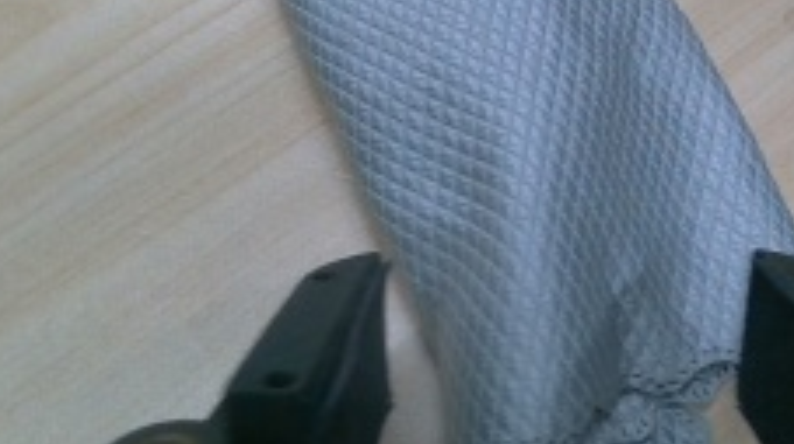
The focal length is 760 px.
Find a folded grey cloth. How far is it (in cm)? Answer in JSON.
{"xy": [522, 106], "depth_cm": 10.2}
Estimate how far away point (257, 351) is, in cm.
7.5
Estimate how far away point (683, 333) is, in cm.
10.6
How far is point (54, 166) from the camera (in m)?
0.130
